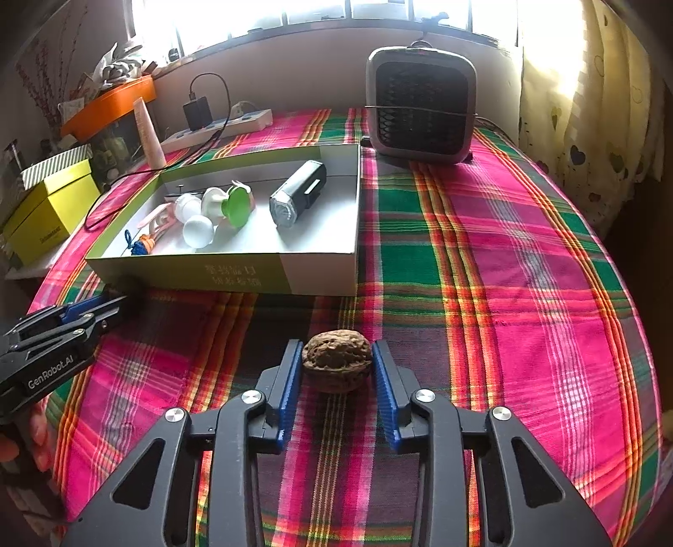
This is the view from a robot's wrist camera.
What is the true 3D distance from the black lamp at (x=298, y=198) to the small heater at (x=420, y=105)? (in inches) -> Roughly 6.3 in.
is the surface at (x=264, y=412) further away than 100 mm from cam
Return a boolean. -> False
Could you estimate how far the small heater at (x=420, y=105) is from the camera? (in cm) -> About 20.3 cm from the camera.
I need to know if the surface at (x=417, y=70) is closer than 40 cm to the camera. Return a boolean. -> True
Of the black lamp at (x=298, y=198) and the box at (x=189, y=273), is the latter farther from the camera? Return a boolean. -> False
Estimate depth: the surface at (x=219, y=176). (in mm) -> Close to 246 mm.
